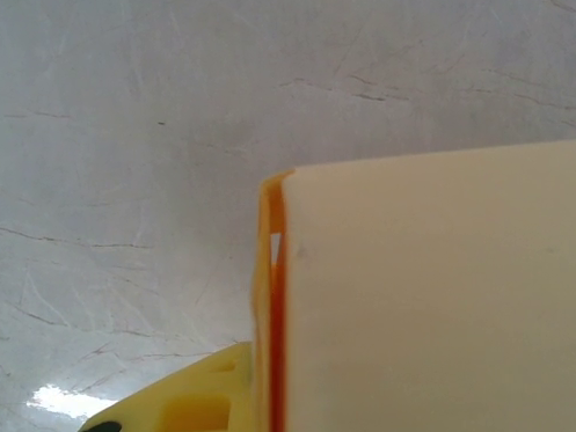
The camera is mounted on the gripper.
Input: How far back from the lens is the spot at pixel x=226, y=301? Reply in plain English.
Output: 0.138 m or so.
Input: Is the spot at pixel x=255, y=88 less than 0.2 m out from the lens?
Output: yep
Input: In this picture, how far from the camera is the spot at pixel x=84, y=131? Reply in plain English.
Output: Around 0.124 m.
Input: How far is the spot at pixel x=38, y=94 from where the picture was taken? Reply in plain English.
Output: Maybe 0.121 m.
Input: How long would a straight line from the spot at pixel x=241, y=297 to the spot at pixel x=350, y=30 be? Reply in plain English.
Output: 0.086 m or so.
